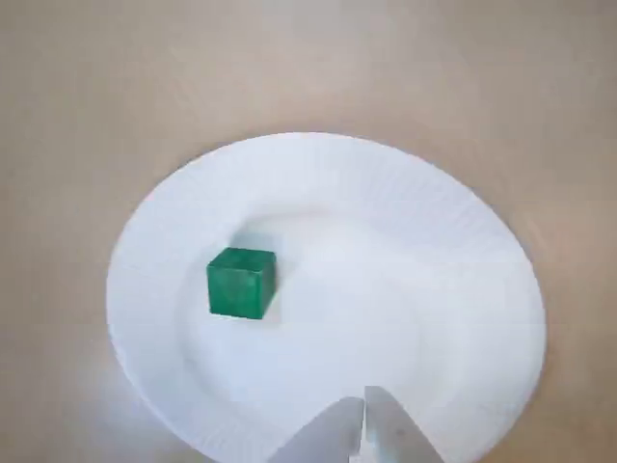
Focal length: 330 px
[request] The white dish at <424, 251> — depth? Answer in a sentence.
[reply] The white dish at <424, 251> has a depth from the camera of 0.133 meters.
